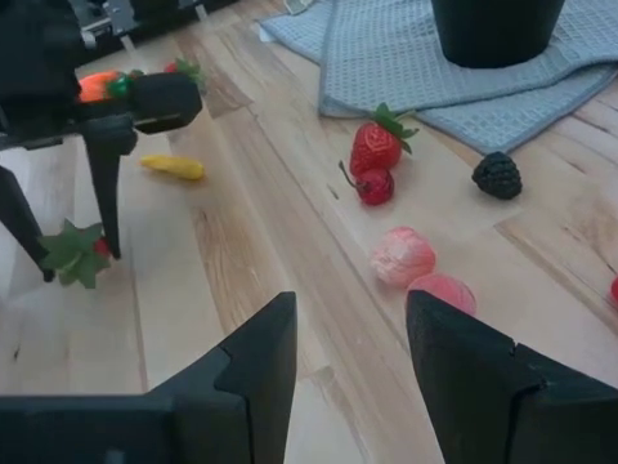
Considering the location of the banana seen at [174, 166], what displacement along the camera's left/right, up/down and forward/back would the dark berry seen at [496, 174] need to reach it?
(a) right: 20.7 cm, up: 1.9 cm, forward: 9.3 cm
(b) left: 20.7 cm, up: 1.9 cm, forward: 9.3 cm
b
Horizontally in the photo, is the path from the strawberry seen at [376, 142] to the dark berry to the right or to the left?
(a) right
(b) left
a
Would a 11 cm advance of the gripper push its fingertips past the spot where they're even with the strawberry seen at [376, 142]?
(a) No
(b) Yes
a
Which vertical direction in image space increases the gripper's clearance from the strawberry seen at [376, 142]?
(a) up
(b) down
b
